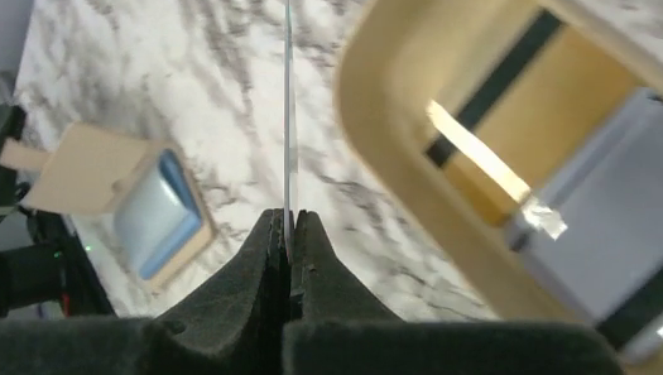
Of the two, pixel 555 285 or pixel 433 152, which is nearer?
pixel 555 285

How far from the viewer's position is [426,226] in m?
0.24

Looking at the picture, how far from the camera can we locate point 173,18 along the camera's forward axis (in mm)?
410

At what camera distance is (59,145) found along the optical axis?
0.38 meters

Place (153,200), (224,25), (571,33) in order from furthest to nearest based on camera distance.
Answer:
1. (153,200)
2. (224,25)
3. (571,33)

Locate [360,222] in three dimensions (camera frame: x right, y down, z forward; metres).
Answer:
(0.016, 0.019, 0.310)

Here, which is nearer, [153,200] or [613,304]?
[613,304]

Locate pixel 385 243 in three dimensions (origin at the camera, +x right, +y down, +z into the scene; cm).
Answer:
(2.9, 3.0, 29.9)

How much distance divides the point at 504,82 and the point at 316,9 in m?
0.13

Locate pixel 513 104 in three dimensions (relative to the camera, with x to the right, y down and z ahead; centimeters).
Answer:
(7.7, -3.6, 23.3)

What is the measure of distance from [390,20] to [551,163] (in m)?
0.09

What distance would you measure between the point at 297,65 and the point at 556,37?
15.6 centimetres

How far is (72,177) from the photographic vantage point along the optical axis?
411mm

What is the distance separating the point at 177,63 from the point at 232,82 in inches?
2.75

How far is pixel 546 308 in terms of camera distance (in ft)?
0.74

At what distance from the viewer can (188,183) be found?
0.42m

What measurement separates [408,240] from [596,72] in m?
0.12

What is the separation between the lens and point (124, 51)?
46.7cm

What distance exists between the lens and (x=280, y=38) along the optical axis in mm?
335

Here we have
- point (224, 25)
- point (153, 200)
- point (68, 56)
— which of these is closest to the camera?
point (224, 25)

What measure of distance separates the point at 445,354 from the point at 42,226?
2.187 feet

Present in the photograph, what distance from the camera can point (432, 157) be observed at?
263mm

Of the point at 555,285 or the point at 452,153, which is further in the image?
the point at 452,153
